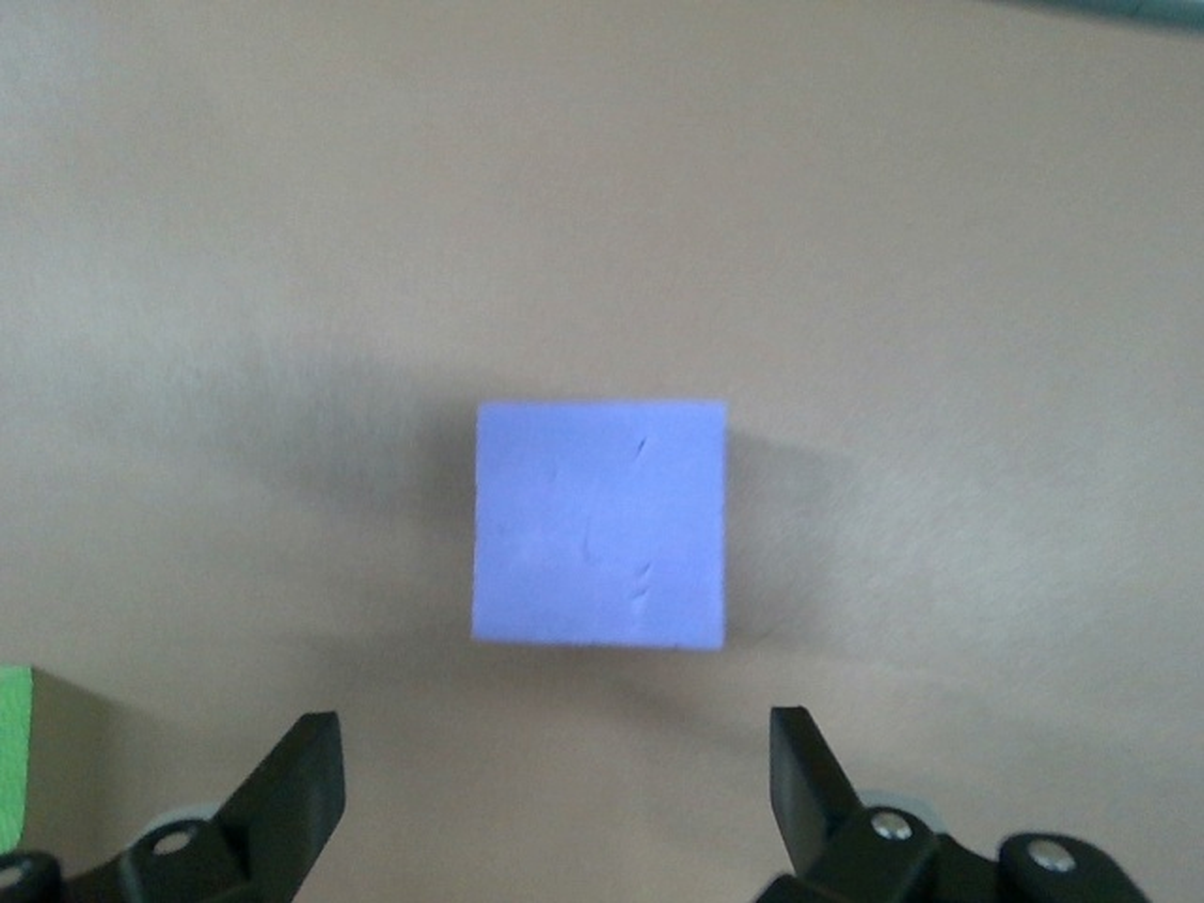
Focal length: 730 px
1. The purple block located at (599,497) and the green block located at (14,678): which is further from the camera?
the green block
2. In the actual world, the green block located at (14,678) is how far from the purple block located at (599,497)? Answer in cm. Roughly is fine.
23 cm
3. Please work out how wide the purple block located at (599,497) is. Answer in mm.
62 mm
